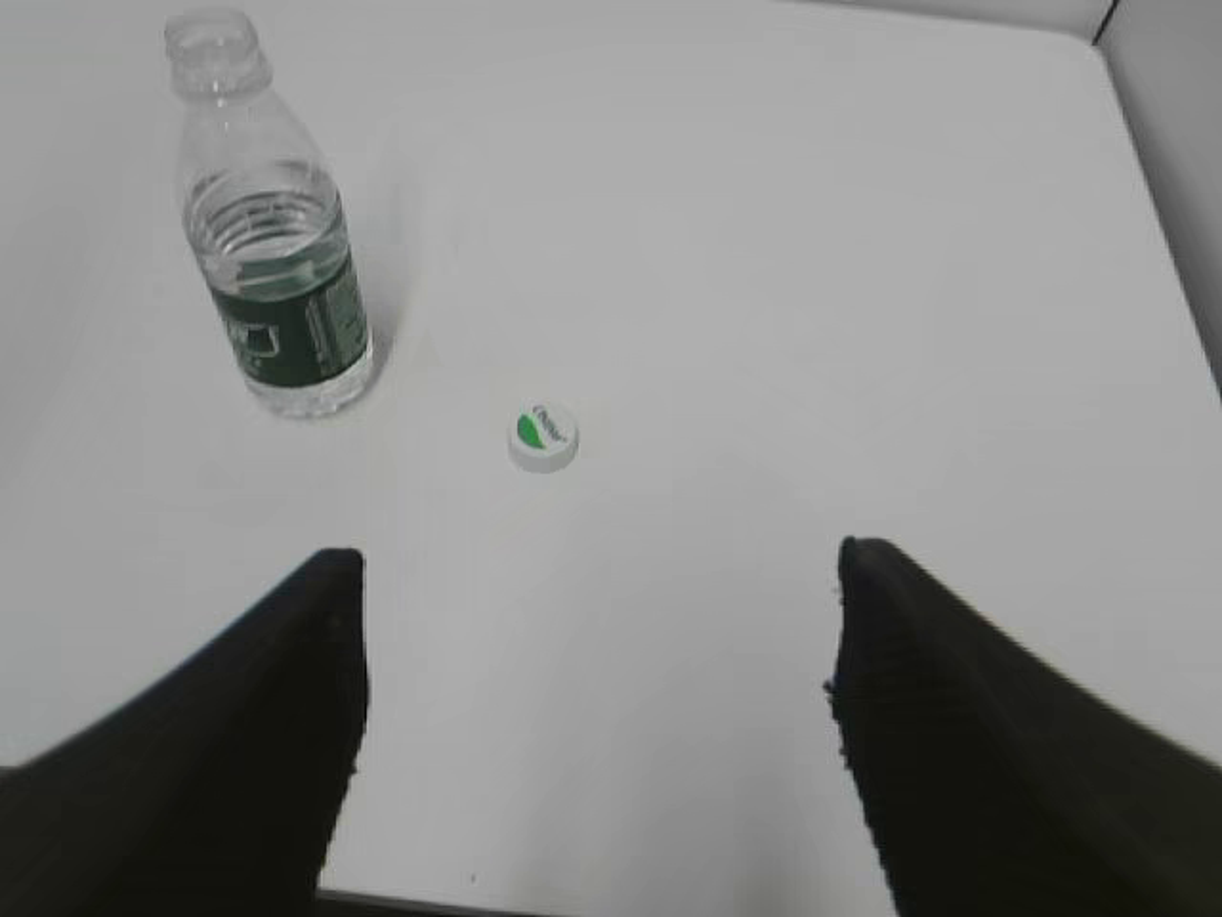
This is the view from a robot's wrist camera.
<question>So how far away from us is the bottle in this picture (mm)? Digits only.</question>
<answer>349</answer>
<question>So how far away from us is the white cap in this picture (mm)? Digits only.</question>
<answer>415</answer>
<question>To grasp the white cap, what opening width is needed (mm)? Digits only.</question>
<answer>30</answer>
